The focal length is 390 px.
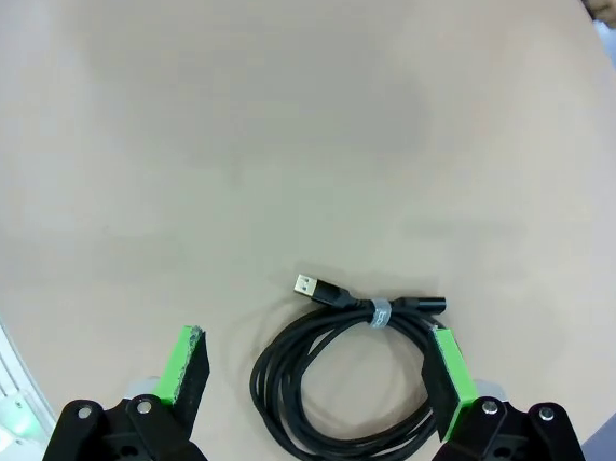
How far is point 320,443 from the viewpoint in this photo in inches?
9.52

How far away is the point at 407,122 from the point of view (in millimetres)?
255

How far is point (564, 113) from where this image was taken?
0.270 meters

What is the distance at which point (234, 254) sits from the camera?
9.66 inches

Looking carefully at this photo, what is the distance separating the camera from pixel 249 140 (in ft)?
0.800

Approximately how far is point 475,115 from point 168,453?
27.7cm

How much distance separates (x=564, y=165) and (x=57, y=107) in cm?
39.5

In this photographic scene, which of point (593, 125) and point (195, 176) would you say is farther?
point (593, 125)

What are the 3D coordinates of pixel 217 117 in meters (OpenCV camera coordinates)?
(-0.059, -0.073, 0.241)

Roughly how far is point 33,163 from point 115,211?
0.257ft

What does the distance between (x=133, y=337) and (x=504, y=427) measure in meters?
0.232

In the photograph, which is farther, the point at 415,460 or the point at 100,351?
the point at 415,460

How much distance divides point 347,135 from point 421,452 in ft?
0.817

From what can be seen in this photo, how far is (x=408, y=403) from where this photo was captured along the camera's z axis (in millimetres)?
263

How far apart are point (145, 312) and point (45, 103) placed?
16.9cm

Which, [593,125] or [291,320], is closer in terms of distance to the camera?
[291,320]

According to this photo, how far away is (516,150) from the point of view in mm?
265

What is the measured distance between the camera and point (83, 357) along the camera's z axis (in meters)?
0.236

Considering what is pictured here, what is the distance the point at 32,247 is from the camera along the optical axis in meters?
0.229

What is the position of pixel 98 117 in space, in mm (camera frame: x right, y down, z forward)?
(-143, -77, 232)

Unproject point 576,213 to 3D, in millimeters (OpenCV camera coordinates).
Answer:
(226, -14, 273)
